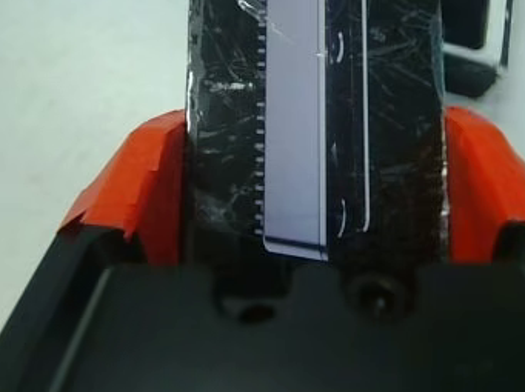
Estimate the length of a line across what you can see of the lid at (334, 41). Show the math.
Physical size: about 6.2 cm
Endpoints: (189, 39), (440, 44)
Size in the image = sqrt((440 - 189)^2 + (44 - 39)^2) = 251 px
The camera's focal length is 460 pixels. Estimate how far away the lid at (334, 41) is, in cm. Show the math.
Depth = focal length * physical size / size in the image = 460 * 6.2 / 251 = 11.4 cm
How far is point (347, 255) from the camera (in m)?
0.104
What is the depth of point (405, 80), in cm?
11.2
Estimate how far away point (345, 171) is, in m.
0.108
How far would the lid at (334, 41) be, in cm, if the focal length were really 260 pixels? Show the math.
Depth = focal length * physical size / size in the image = 260 * 6.2 / 251 = 6.4 cm
